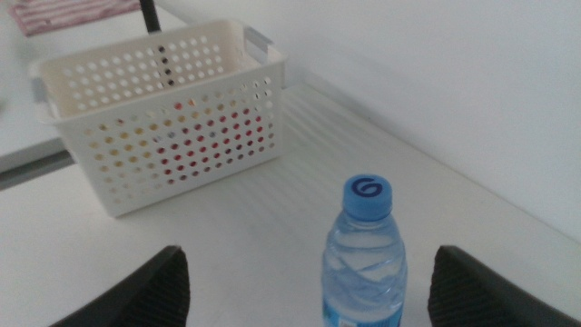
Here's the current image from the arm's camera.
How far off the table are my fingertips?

234 mm

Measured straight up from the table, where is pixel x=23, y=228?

0 mm

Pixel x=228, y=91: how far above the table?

126 mm

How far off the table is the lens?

331 mm

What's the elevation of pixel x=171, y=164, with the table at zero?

55 mm

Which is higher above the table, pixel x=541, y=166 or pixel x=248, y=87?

Pixel x=248, y=87

